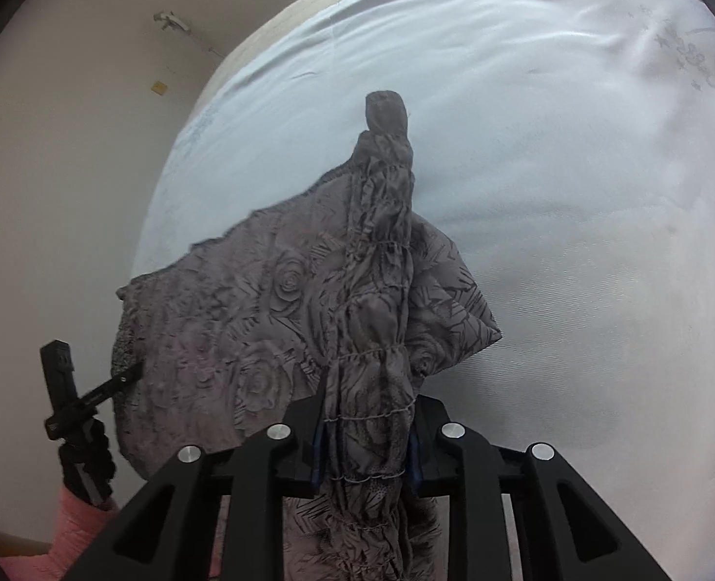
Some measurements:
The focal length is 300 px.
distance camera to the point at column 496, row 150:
8.0 in.
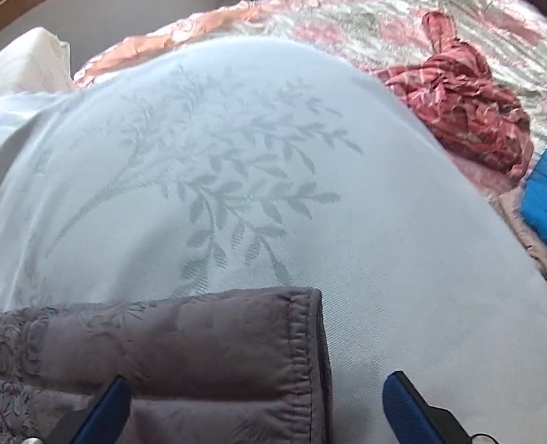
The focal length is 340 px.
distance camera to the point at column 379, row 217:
7.1 in.
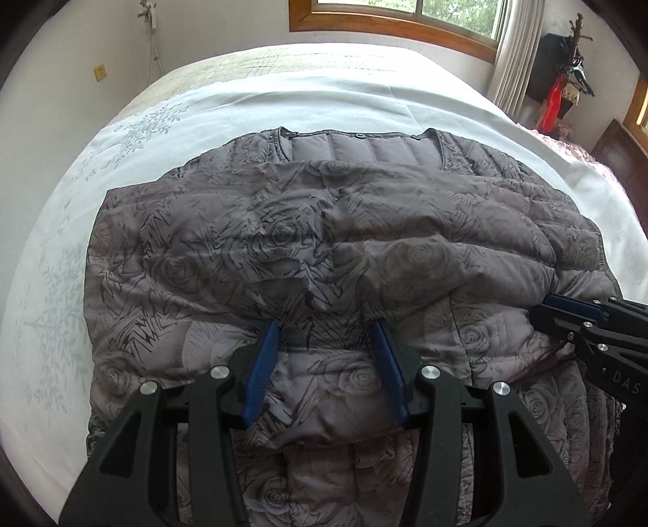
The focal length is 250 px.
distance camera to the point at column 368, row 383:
3.9 in.
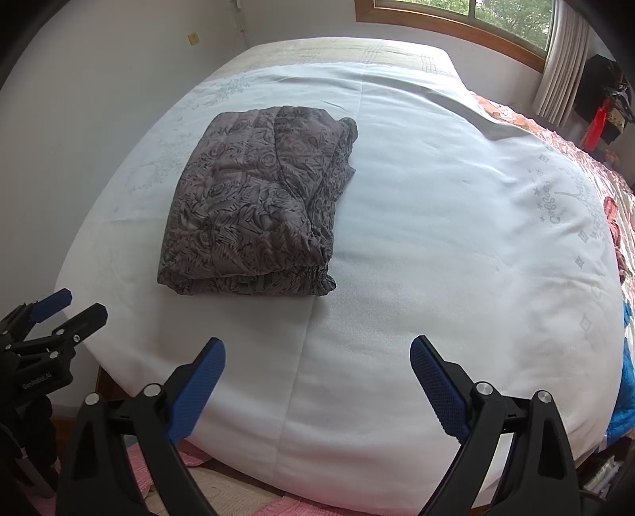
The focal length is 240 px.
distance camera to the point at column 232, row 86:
20.8 in.
